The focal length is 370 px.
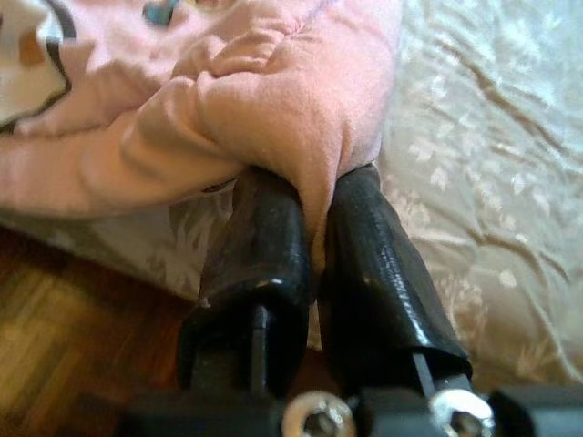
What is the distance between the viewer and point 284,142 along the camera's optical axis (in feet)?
0.21

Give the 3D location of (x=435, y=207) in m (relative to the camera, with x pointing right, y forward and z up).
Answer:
(0.171, 0.423, 0.009)

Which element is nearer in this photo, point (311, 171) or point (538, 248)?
point (311, 171)

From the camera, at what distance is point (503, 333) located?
41.5 cm

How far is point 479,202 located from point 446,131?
0.10 m

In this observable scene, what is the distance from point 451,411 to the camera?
0.05 metres

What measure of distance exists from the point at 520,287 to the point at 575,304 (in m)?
0.09

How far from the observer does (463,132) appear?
48.3cm

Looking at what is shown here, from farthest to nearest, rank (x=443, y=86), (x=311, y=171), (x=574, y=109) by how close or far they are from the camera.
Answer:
(x=574, y=109)
(x=443, y=86)
(x=311, y=171)

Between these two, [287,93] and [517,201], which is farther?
[517,201]

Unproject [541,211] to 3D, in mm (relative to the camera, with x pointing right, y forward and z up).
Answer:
(338, 485, 5)

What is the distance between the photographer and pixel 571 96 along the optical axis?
61.0 centimetres

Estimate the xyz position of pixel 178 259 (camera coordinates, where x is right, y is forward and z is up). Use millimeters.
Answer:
(-124, 416, -51)

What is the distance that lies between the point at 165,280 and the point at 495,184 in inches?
17.28

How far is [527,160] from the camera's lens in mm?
512

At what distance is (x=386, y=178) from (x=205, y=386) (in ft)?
1.23

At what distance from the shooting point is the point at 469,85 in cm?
52.3

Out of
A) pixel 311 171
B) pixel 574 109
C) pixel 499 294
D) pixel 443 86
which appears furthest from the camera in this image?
pixel 574 109

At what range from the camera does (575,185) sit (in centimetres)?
53.0

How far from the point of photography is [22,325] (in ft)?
2.02

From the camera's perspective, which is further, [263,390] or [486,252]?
[486,252]

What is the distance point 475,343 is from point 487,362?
1.70 inches

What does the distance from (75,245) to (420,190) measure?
42.2 centimetres
